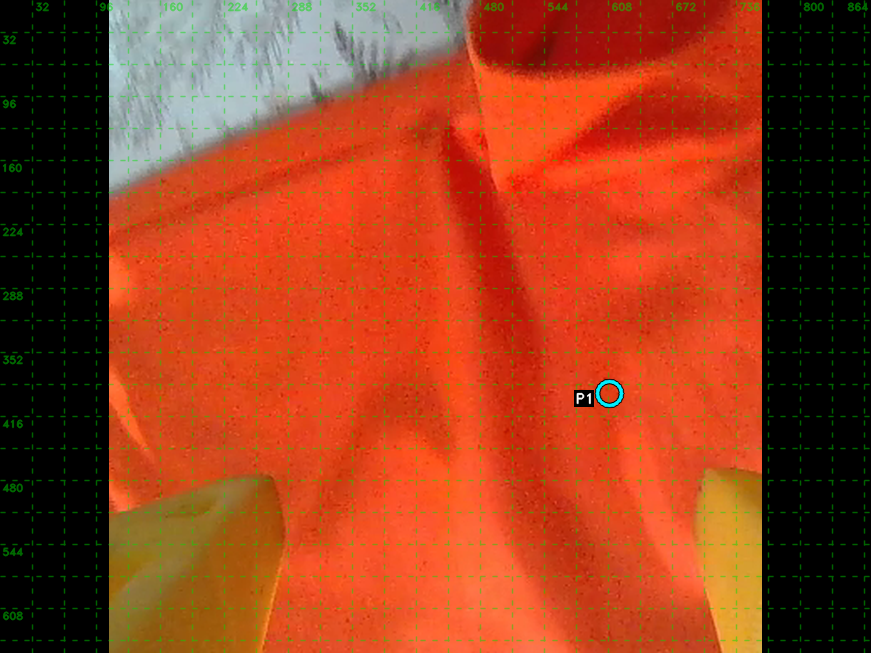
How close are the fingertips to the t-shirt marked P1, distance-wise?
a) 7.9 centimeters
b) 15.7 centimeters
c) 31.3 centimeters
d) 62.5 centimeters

a

